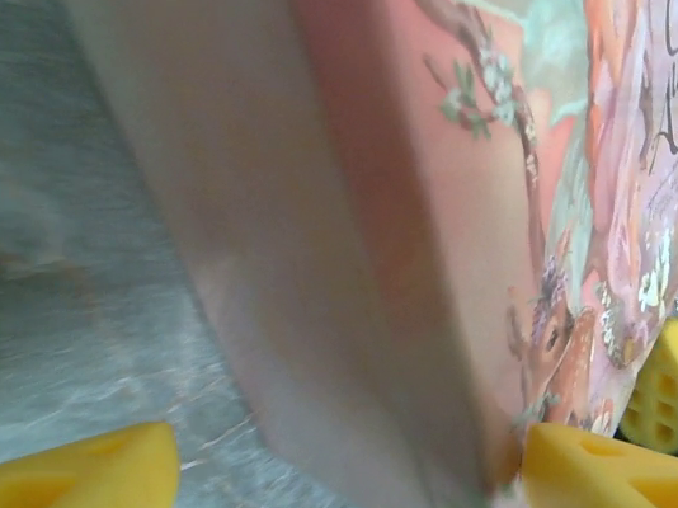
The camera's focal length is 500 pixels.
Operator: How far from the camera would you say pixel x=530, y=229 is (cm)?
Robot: 8.2
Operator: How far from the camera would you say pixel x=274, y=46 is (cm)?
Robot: 6.8
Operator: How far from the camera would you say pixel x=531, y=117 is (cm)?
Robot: 7.8
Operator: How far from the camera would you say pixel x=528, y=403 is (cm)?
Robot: 9.2
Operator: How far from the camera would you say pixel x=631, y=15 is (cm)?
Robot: 11.0
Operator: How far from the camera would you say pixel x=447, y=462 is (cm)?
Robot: 9.1
